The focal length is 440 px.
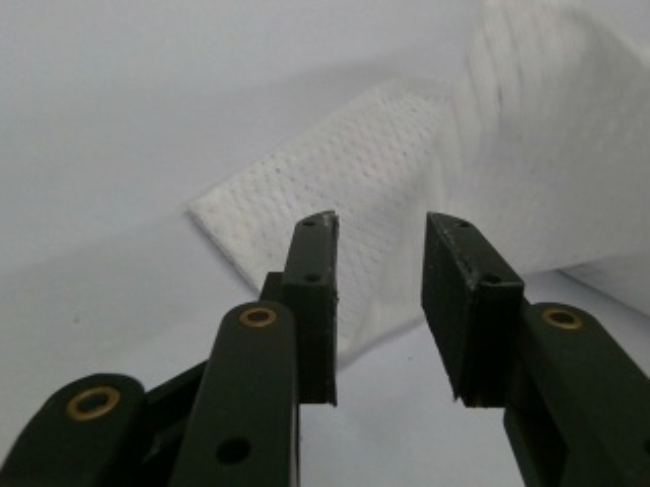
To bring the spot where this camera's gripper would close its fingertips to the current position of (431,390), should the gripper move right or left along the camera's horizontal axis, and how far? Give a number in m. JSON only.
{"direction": "right", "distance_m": 0.028}

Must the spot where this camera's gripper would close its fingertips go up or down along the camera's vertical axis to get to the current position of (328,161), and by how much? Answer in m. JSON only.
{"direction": "up", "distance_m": 0.039}

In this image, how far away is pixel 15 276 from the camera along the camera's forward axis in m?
0.141

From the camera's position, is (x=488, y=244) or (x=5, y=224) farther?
(x=5, y=224)

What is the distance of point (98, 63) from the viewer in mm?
184

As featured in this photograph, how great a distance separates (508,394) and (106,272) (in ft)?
0.426

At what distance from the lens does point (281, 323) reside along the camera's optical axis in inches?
2.88

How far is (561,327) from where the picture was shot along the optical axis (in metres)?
0.071

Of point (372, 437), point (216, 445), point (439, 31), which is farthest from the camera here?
point (439, 31)

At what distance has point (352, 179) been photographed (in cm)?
20.0

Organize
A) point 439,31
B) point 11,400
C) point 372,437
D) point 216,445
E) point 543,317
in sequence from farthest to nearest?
point 439,31 > point 372,437 > point 11,400 > point 543,317 > point 216,445

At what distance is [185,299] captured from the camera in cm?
15.5

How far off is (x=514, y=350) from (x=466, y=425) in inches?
4.15

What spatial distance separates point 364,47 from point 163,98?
0.377 ft

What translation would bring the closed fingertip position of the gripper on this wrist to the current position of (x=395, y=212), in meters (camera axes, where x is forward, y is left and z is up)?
(0.089, -0.019, 0.016)

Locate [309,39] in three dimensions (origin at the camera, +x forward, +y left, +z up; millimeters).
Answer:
(230, 8, 106)

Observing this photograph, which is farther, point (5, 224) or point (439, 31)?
point (439, 31)

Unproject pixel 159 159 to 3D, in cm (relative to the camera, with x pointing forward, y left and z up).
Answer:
(17.4, 6.5, 3.3)

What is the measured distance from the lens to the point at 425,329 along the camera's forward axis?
0.179 metres

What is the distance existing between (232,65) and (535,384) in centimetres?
18.7

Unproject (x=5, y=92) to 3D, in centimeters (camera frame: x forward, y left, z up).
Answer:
(16.6, 11.9, 5.6)

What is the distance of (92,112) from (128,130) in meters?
0.015

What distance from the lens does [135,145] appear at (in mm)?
173

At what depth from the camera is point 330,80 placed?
0.222 meters

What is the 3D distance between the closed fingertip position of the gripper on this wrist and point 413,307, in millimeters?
76

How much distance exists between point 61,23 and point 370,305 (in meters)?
0.174

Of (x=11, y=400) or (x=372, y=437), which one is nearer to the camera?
(x=11, y=400)
